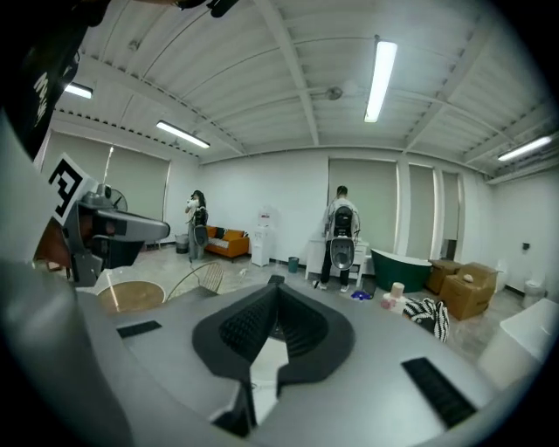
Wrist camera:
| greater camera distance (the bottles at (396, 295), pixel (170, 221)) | pixel (170, 221) |
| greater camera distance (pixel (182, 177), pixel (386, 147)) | pixel (182, 177) |
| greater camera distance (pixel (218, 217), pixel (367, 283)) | pixel (218, 217) |
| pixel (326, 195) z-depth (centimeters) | 265 |
